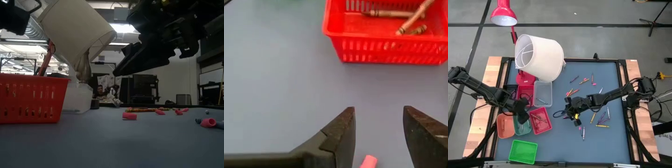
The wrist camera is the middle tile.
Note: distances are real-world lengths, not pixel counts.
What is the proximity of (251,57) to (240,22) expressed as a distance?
67 millimetres

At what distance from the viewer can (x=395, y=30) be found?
0.246m

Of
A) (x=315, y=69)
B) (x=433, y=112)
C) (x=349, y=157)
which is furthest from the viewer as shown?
(x=315, y=69)

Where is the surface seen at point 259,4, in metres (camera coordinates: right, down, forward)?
(-0.111, -0.116, 0.288)

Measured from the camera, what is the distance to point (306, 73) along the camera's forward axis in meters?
0.219

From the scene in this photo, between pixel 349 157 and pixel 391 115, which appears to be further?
pixel 391 115

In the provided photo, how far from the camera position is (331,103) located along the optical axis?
19.8 centimetres

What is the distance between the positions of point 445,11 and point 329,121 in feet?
0.639

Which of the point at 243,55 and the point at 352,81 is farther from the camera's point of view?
the point at 243,55

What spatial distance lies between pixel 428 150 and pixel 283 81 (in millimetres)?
177

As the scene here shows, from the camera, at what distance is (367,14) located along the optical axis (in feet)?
0.843

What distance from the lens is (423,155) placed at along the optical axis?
0.243 ft

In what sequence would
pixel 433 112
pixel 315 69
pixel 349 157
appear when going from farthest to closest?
pixel 315 69 → pixel 433 112 → pixel 349 157

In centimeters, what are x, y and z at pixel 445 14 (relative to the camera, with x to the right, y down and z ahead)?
(13.7, -8.7, 21.5)

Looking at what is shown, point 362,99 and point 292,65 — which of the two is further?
point 292,65

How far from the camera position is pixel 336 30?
0.210 metres

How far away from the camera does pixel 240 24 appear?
0.880 feet

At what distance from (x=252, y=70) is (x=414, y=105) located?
18.7 centimetres

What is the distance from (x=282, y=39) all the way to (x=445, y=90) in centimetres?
21.0

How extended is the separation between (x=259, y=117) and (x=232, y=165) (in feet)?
0.553

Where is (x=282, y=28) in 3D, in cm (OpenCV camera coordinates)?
(-7.0, -7.5, 26.1)

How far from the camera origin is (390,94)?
198 mm

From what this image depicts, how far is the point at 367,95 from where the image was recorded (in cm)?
20.0
